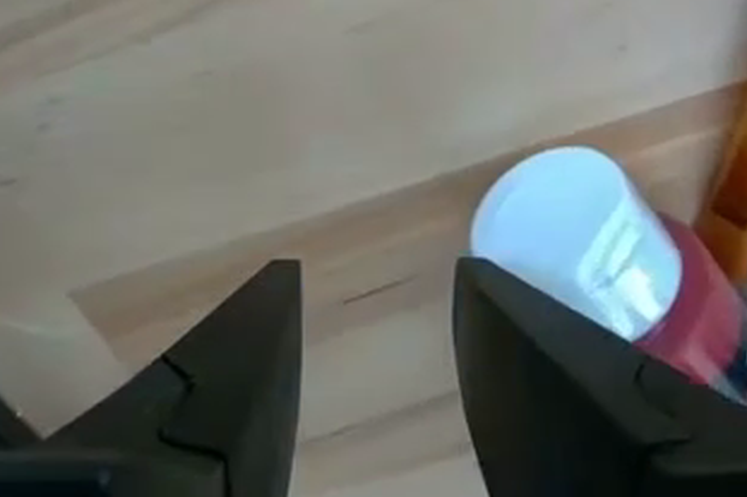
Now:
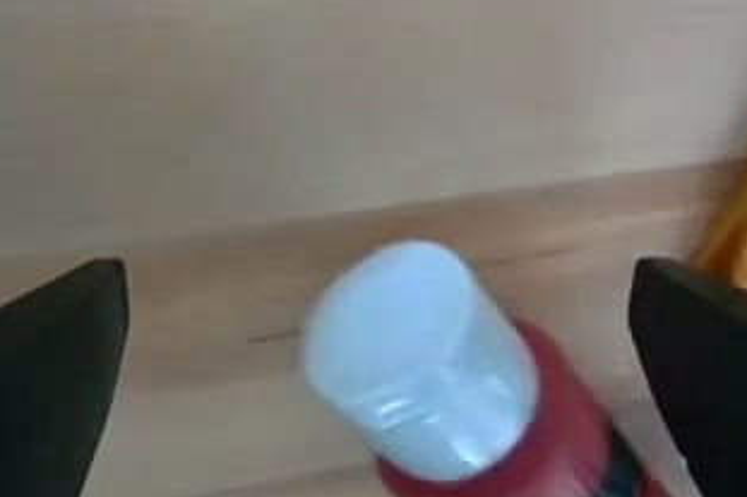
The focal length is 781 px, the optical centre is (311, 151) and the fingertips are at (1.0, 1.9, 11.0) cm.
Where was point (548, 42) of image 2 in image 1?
[547, 19]
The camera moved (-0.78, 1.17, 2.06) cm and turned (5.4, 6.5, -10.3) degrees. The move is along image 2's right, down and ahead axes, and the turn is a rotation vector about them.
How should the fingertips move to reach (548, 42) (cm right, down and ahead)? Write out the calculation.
In image 1: (547, 19)
Lens distortion: small
With the camera's turn undone = (547, 19) rotated by (-5.4, -6.5, 10.3) degrees = (464, 131)
Parallax in y = 131 - 42 = 89 px
Pixels from centre = 131 - 151 = -20 px
Depth = (focal length × move down - pixels from centre × move ahead) / parallax = (781 × 1.17 - (-20) × 2.06) / 89 = (913.77 - (-41.2)) / 89 = 954.97 / 89 = 10.7 cm
Right of the camera = (x - centre x) × depth / focal length = (548 - 311) × 10.7 / 781 = 3.2 cm
Down from the camera = (y - centre y) × depth / focal length = (42 - 151) × 10.7 / 781 = -1.5 cm
From the fingertips = (right, down, depth) - fingertips = (3.2, -1.5, 10.7) - (1.0, 1.9, 11.0) = (2.2, -3.4, -0.3) cm
Is that point where the fingertips would close? no
